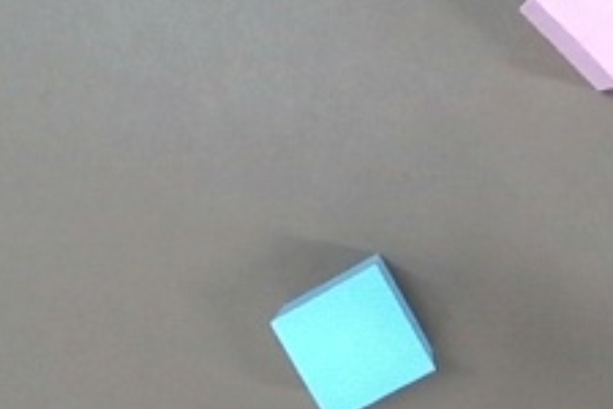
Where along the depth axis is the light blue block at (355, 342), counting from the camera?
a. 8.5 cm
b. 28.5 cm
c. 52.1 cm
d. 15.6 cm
c.
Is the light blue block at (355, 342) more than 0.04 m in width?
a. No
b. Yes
b.
